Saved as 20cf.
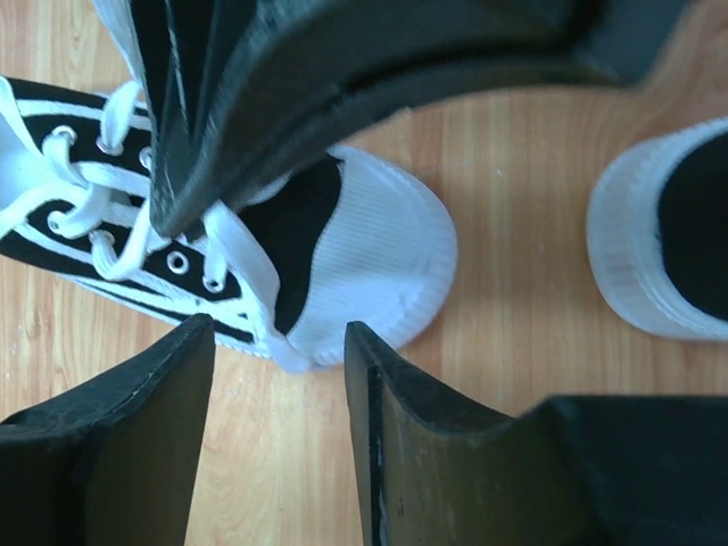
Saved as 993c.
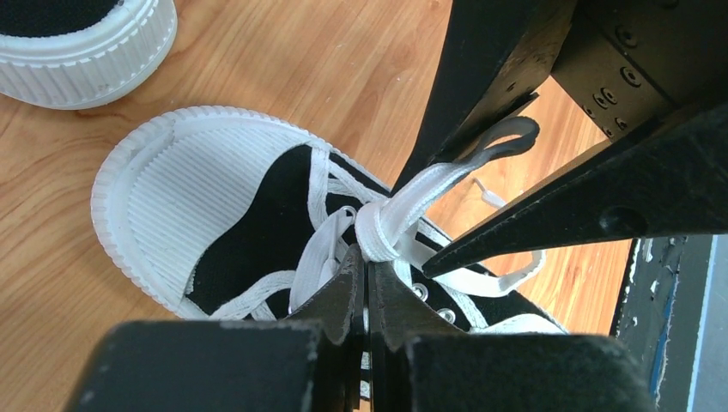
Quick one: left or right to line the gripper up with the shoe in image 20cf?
left
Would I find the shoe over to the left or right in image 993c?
left
